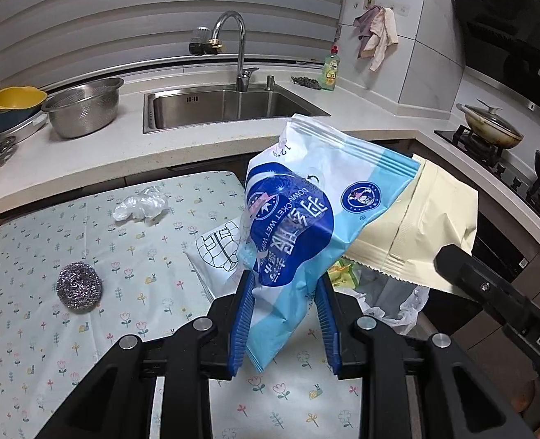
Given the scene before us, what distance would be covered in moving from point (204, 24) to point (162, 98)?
0.372m

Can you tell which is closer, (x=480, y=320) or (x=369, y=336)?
(x=369, y=336)

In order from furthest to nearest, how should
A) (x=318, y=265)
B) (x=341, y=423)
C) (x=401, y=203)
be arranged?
1. (x=341, y=423)
2. (x=401, y=203)
3. (x=318, y=265)

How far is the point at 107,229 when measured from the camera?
407 mm

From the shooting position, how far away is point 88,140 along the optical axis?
0.523 metres

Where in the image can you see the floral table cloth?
[76, 354]

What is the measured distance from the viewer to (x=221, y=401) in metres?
0.235

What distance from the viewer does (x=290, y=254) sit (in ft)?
0.353

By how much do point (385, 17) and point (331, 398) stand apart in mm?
1240

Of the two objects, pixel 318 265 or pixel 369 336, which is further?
pixel 318 265

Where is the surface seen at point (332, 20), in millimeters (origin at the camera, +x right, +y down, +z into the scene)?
(308, -1021, 978)

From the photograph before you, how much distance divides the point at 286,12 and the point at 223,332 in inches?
50.00

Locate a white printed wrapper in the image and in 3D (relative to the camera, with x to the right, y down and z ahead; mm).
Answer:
(217, 251), at (-37, 22, 173)

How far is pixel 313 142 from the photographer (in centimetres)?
12.8

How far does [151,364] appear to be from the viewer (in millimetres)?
65

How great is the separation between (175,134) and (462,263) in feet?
1.977

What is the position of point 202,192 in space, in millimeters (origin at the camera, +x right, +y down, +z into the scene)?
(-141, -54, 509)

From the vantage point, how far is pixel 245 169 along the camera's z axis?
2.090ft

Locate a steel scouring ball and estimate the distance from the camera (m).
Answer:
(79, 284), 0.281 m

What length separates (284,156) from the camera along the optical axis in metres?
0.130
